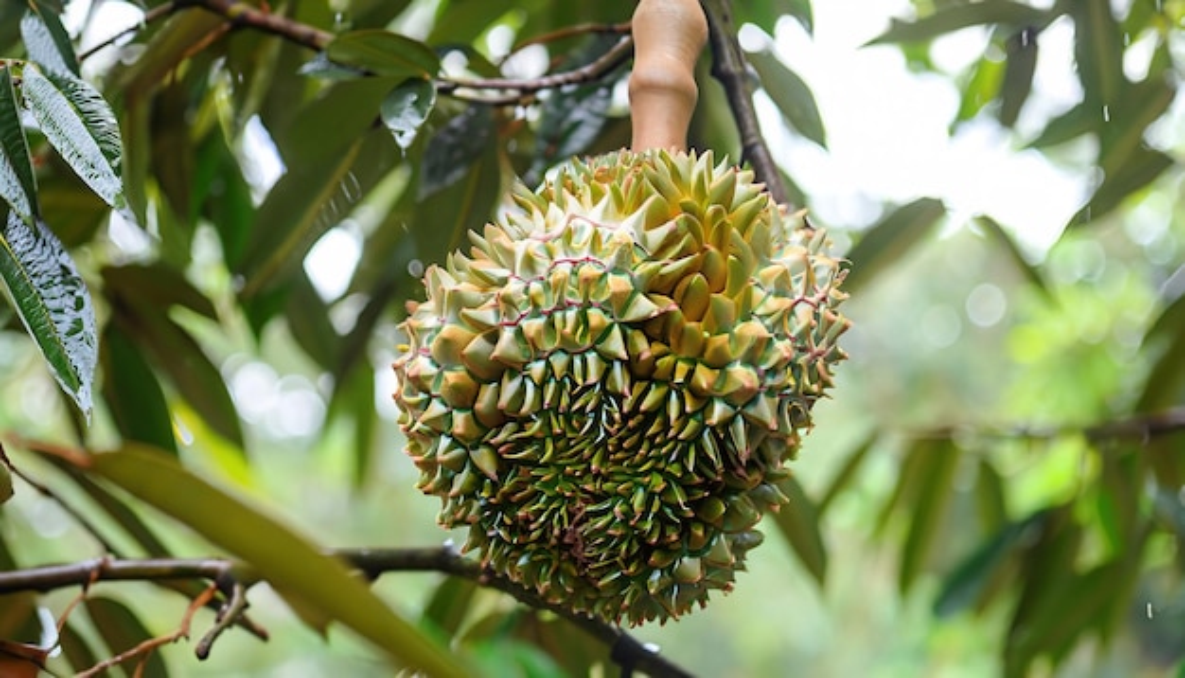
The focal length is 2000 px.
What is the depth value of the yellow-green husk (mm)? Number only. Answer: 761
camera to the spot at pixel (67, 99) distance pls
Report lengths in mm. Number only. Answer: 797
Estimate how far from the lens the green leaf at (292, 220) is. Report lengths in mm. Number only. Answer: 1081
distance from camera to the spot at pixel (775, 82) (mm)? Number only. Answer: 1028
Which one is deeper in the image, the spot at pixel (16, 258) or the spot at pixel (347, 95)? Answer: spot at pixel (347, 95)
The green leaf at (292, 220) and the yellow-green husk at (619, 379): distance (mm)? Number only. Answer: 372
